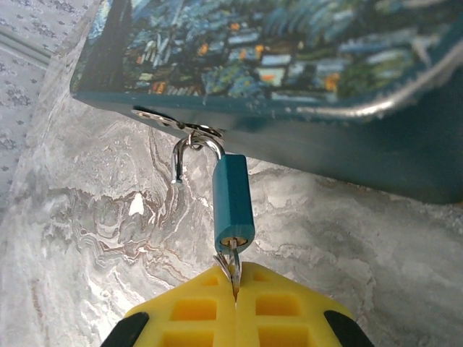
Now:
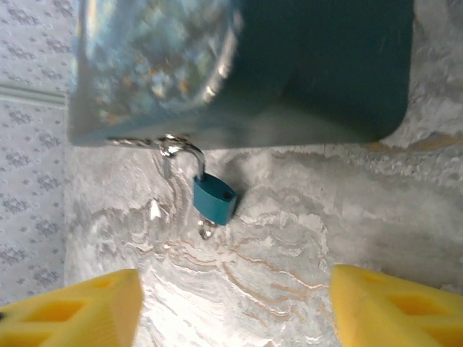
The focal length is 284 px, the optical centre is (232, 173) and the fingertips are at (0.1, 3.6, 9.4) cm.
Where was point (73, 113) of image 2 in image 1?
[85, 63]
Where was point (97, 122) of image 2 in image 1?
[129, 83]
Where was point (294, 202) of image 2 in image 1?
[335, 240]
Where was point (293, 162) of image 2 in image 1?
[344, 194]
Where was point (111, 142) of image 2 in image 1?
[135, 112]
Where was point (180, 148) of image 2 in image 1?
[212, 143]
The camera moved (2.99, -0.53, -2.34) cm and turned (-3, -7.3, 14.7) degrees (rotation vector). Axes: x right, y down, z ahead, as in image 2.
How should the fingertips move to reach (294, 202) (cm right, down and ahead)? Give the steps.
Match in image 1: (335, 240)
Lens distortion: small
Without the rotation = (335, 240) rotated by (3, 7.3, -14.7) degrees = (389, 194)
Disparity in x = 389 - 294 = 95 px
Pixels from centre = 389 - 232 = 157 px
Depth = (focal length * move right - pixels from centre * move ahead) / disparity = (284 * 2.99 - 157 * (-2.34)) / 95 = (849.16 - (-367.38)) / 95 = 1216.54 / 95 = 12.8 cm
Right of the camera = (x - centre x) * depth / focal length = (294 - 232) * 12.8 / 284 = 2.8 cm
Down from the camera = (y - centre y) * depth / focal length = (202 - 173) * 12.8 / 284 = 1.3 cm
From the fingertips = (right, down, depth) - fingertips = (2.8, 1.3, 12.8) - (0.1, 3.6, 9.4) = (2.7, -2.3, 3.4) cm
Between the fingers? no
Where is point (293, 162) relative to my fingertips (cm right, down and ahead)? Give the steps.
Match in image 1: (344, 194)
Lens distortion: small
Without the rotation = (344, 194) rotated by (3, 7.3, -14.7) degrees = (388, 144)
Disparity in x = 388 - 293 = 95 px
Pixels from centre = 388 - 232 = 156 px
Depth = (focal length * move right - pixels from centre * move ahead) / disparity = (284 * 2.99 - 156 * (-2.34)) / 95 = (849.16 - (-365.04)) / 95 = 1214.2 / 95 = 12.8 cm
Right of the camera = (x - centre x) * depth / focal length = (293 - 232) * 12.8 / 284 = 2.7 cm
Down from the camera = (y - centre y) * depth / focal length = (162 - 173) * 12.8 / 284 = -0.5 cm
From the fingertips = (right, down, depth) - fingertips = (2.7, -0.5, 12.8) - (0.1, 3.6, 9.4) = (2.6, -4.1, 3.4) cm
Between the fingers? no
